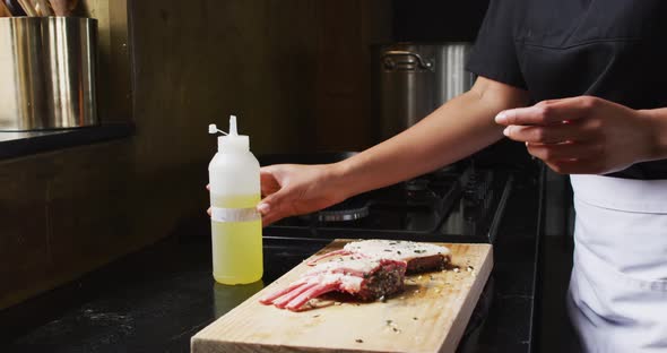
From the stainless steel pot seen at x=415, y=82, how far is the plastic squeeze bottle seen at x=235, y=209? Answer in m. Roughly is fine. ~1.1 m
Can you tell whether the plastic squeeze bottle seen at x=235, y=209 is broader than 0.08 m? No
In this picture, how far from the camera is the stainless steel pot seen at x=415, y=82? Answer in m. Roughly is fine. ~2.8 m
How long is the plastic squeeze bottle seen at x=235, y=209, measured along its longest visible side? Answer in m. Roughly is fine. ~0.2 m
